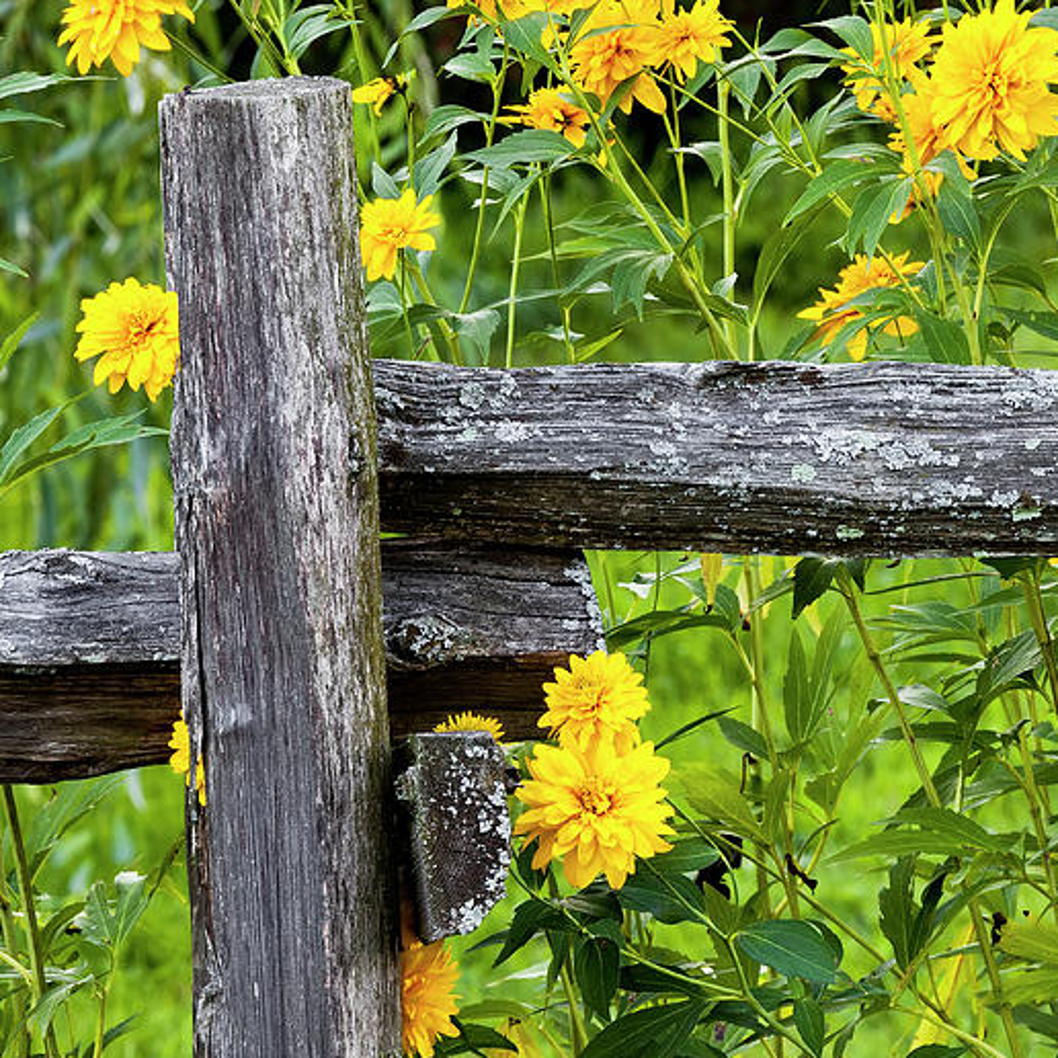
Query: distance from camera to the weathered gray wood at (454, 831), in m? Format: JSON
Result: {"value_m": 1.67}
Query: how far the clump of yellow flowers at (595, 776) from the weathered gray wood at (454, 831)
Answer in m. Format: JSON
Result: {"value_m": 0.07}
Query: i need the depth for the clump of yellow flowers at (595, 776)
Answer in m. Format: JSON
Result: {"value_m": 1.68}
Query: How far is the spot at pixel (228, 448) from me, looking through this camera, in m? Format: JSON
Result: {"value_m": 1.66}
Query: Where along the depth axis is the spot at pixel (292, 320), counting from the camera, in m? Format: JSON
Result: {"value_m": 1.65}
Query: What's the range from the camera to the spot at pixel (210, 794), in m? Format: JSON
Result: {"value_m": 1.68}
